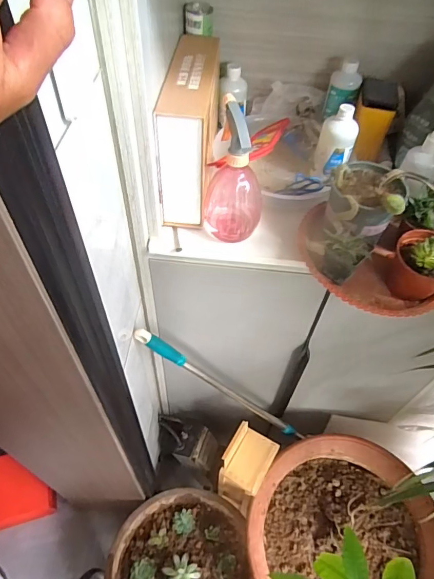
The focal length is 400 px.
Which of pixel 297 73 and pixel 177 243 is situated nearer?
pixel 177 243

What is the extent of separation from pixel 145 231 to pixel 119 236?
0.069m

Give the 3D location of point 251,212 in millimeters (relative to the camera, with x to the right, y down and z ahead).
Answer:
(51, -116, 609)

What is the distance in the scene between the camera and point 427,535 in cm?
90.1

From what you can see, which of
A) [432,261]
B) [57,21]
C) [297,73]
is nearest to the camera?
[57,21]

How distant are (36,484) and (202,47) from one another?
1153 millimetres

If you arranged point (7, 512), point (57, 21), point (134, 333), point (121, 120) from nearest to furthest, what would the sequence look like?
1. point (57, 21)
2. point (121, 120)
3. point (134, 333)
4. point (7, 512)

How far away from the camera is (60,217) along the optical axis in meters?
0.307

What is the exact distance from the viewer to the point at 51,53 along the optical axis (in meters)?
0.192

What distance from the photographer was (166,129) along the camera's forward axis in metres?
0.521

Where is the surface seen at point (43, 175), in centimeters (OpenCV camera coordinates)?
(-11.9, -7.8, 27.6)

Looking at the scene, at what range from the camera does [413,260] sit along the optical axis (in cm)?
55.0

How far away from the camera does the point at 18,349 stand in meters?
0.419

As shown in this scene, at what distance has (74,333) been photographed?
1.328 feet

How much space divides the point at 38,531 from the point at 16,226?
1214 mm

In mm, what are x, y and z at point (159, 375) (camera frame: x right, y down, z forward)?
(-142, 211, 993)

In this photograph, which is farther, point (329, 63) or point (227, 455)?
point (227, 455)

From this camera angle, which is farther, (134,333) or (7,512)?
(7,512)

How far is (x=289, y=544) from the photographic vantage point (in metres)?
0.924

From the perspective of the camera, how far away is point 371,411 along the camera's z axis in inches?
41.76

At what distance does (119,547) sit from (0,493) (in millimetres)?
361

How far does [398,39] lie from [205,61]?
0.362 meters

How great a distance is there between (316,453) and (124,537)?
0.499 meters
